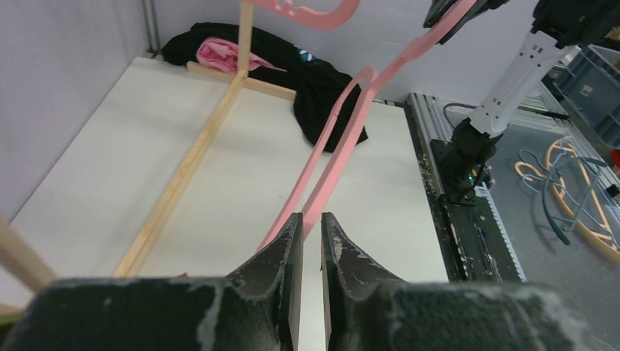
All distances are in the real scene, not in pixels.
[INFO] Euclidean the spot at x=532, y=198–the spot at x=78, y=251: 912 mm
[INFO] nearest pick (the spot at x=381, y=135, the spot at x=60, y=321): The spot at x=60, y=321
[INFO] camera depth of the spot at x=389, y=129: 817 mm
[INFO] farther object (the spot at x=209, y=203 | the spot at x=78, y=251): The spot at x=209, y=203
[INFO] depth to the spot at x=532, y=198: 755 mm
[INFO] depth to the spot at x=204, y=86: 774 mm
